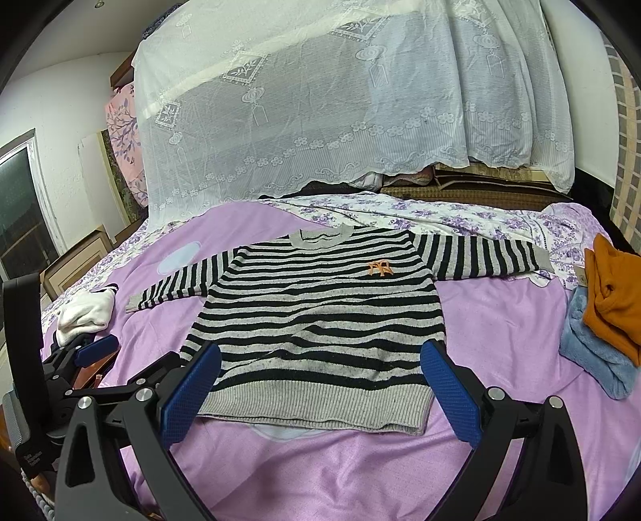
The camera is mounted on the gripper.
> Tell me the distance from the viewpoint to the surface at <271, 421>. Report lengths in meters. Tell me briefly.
Measured from the camera, the surface at <271, 421> is 0.236 m away.
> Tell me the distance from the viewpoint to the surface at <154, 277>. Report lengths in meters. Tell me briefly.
Measured from the camera, the surface at <154, 277> is 0.579 m away.
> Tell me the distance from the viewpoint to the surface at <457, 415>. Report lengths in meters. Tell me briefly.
Measured from the camera, the surface at <457, 415> is 0.072 m away.
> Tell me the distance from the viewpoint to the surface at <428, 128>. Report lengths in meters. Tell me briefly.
Measured from the camera, the surface at <428, 128> is 0.595 m away.
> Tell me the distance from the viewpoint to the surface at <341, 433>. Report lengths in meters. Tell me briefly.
Measured from the camera, the surface at <341, 433> is 0.217 m away.
